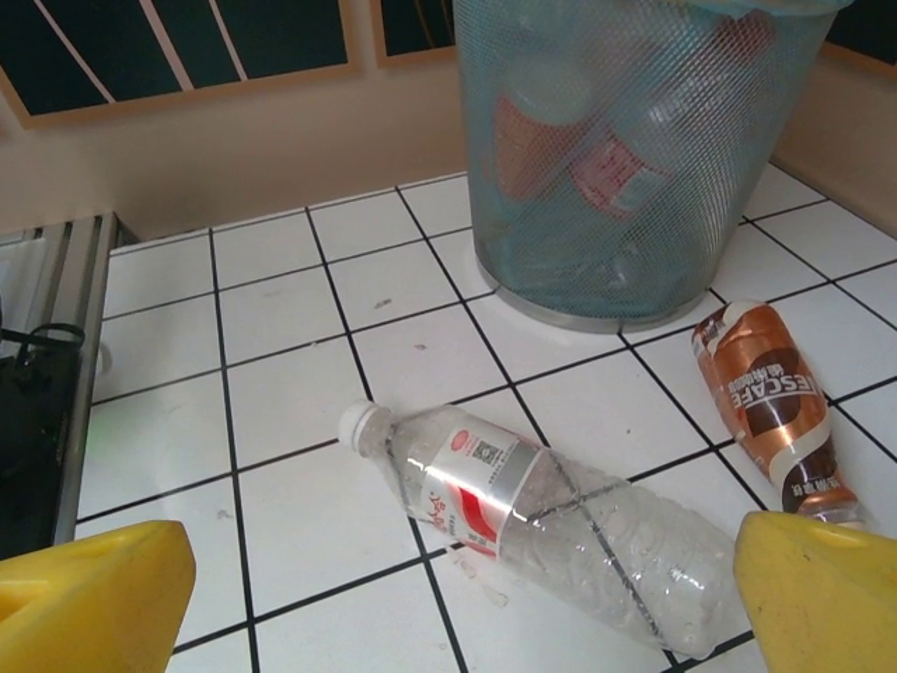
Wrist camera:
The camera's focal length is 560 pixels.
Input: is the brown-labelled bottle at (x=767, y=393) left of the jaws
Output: No.
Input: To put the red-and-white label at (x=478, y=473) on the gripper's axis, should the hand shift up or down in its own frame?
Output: For pointing at the red-and-white label at (x=478, y=473), the required vertical shift in the end effector's frame is down.
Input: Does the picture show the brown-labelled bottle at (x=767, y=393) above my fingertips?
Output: Yes.
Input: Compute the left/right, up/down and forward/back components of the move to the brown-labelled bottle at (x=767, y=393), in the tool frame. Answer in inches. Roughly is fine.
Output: You'd move 7 inches right, 4 inches down and 8 inches forward.
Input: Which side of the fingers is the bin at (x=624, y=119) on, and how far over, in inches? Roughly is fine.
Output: Roughly 4 inches right for the bin at (x=624, y=119).
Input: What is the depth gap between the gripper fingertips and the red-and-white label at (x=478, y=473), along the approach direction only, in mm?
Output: About 157 millimeters.
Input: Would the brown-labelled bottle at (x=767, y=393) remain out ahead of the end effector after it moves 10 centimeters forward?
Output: Yes.
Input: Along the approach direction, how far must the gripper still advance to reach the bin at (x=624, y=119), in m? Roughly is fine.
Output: 0.26 meters more.
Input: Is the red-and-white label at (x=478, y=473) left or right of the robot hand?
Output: Right, I think.
